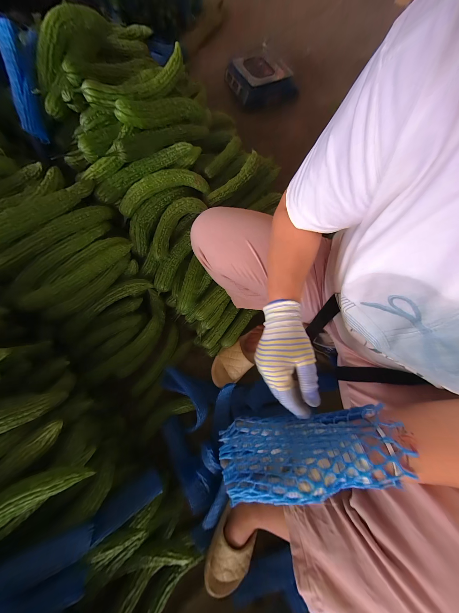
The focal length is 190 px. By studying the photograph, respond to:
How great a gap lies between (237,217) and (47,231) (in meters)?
0.402

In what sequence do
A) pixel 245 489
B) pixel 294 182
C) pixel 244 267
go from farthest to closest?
pixel 244 267 > pixel 294 182 > pixel 245 489

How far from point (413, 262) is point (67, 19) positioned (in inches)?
31.63

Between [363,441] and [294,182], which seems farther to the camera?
[294,182]

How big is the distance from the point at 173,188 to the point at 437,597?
777 millimetres

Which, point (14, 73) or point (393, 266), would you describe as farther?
point (14, 73)

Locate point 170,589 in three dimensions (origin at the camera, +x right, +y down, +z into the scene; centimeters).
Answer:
(-13.7, 65.7, 44.9)

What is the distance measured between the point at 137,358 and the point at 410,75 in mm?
676

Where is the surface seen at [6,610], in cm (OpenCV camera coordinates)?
(-31.7, 43.1, 27.4)

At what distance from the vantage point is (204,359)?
0.655 metres

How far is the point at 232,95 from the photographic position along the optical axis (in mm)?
906

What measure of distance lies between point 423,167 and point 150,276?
57.2 centimetres

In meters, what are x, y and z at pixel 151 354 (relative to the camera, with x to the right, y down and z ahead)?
(-0.245, 0.150, 0.607)

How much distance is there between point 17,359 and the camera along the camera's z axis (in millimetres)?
389

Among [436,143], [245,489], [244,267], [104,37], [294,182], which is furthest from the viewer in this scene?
[104,37]

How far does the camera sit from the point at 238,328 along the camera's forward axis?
0.596 meters

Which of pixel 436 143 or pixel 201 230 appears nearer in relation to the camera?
pixel 436 143

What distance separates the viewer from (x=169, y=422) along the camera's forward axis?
0.551 metres

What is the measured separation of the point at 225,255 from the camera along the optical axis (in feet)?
1.303

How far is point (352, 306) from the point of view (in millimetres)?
269

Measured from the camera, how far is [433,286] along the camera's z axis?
17.5 centimetres

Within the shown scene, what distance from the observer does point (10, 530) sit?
1.002 feet

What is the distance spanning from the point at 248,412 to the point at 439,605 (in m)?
0.412
